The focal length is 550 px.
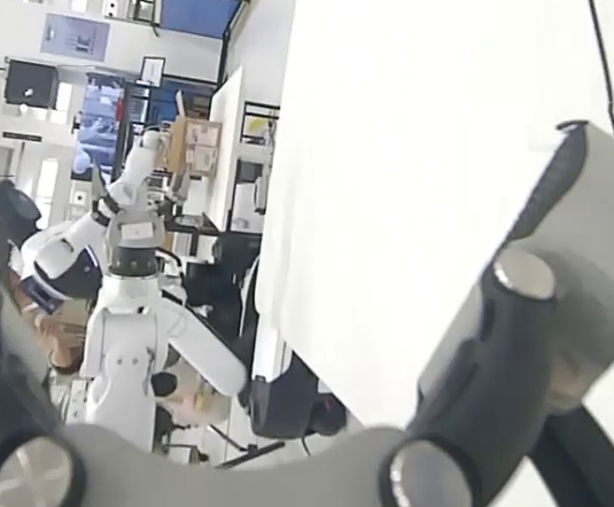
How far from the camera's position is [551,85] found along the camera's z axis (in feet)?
0.90

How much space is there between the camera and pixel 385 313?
1.429 feet

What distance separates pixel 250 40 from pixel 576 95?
447.4 centimetres

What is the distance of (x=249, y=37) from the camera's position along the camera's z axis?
439.2 centimetres

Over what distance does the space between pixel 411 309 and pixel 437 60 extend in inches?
7.24

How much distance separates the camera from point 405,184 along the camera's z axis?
418 millimetres

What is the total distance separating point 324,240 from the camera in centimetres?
58.4

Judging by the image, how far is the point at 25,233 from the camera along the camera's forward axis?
1.99 meters

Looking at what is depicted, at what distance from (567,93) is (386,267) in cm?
20.9

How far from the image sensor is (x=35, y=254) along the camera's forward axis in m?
1.85

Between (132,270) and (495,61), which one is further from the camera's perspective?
(132,270)

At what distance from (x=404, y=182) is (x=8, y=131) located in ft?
21.61

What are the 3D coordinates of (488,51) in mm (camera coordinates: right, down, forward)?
(118, -132, 324)

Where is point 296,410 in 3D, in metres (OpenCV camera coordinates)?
(-0.037, 0.516, 2.018)

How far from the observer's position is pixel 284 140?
779 millimetres

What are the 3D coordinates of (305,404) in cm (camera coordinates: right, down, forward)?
(-0.4, 49.5, 201.8)

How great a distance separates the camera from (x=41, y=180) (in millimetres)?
5994

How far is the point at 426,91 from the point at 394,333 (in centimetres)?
18.5

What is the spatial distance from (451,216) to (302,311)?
306 millimetres
